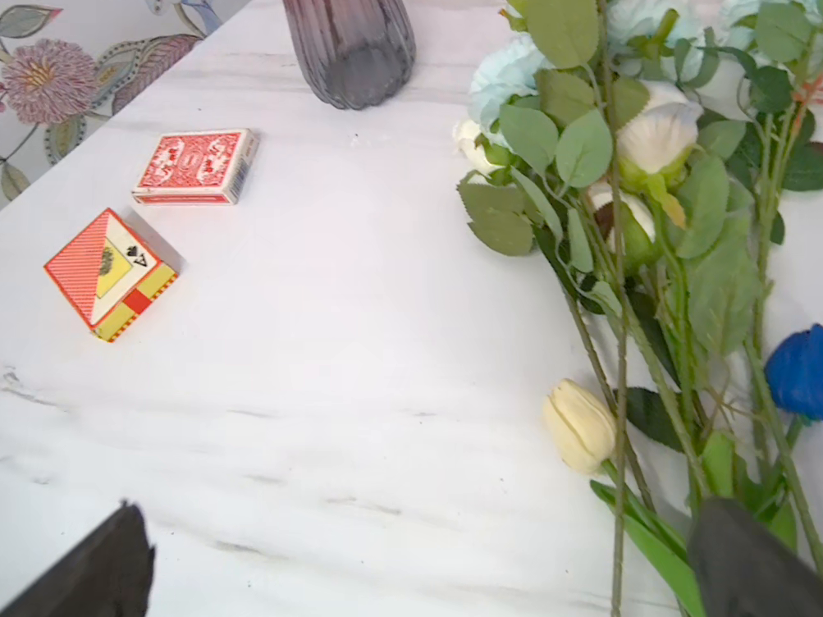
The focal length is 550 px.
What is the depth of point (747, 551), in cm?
8.3
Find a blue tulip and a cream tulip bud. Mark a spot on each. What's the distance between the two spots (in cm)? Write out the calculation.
Blue tulip: pixel (806, 373), depth ≈ 26.9 cm
Cream tulip bud: pixel (581, 425), depth ≈ 28.2 cm
Gap across the image ≈ 11.0 cm
Depth gap = 28.2 − 26.9 = 1.3 cm
Total distance = √(gap across the image² + depth gap²) = √(11.0² + 1.3²) = 11.1 cm
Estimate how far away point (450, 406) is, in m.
0.333
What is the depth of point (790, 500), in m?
0.261
